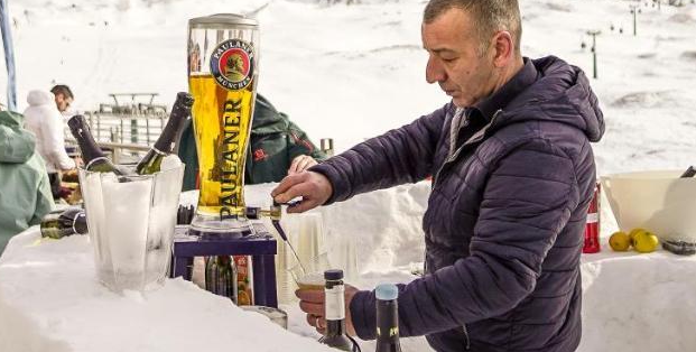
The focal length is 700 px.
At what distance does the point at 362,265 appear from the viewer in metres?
3.20

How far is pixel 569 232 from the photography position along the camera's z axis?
169 centimetres

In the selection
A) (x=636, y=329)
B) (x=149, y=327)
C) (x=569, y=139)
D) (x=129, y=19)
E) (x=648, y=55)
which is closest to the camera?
(x=149, y=327)

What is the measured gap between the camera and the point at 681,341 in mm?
2657

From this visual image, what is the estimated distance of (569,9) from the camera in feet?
194

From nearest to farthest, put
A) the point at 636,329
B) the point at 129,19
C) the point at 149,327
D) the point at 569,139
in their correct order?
1. the point at 149,327
2. the point at 569,139
3. the point at 636,329
4. the point at 129,19

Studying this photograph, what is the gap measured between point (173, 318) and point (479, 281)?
656 mm

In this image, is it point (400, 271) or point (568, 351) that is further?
point (400, 271)

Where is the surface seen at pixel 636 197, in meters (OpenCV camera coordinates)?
(1.23, 0.09, 3.07)

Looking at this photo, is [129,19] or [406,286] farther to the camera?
[129,19]

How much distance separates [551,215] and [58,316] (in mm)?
1007

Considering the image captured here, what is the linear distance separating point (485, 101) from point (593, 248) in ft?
5.14

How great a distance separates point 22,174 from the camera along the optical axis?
3016mm

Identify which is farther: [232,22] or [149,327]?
[232,22]

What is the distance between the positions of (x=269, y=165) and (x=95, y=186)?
2.29 m

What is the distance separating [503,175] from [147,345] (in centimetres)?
87

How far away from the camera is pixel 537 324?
67.7 inches

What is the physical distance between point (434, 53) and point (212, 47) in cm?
53

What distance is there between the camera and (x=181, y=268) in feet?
5.17

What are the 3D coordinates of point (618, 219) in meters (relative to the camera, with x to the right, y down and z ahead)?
(1.18, 0.19, 3.15)

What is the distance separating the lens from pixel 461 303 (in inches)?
57.3

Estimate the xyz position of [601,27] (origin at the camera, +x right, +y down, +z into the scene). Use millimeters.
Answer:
(18196, -10745, 51209)

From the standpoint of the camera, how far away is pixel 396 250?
330 cm
